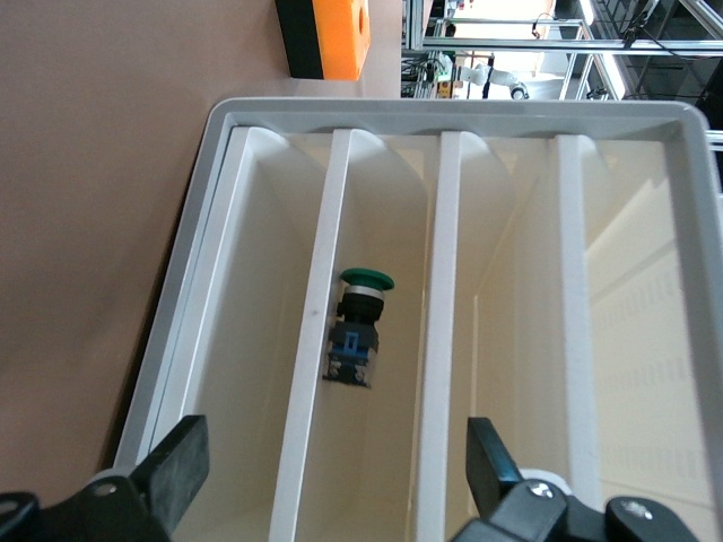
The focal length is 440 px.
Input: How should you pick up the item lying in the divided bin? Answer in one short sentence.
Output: Grip it gently around its body, keeping your fingers clear of the bin's dividers.
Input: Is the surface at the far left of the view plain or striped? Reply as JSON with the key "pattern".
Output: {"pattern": "plain"}
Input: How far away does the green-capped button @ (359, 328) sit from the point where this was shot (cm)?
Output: 29.2 cm, roughly.
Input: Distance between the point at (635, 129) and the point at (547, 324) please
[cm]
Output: Best guess: 12.6 cm.
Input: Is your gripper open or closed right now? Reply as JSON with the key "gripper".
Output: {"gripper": "open"}
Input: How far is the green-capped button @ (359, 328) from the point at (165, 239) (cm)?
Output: 13.1 cm
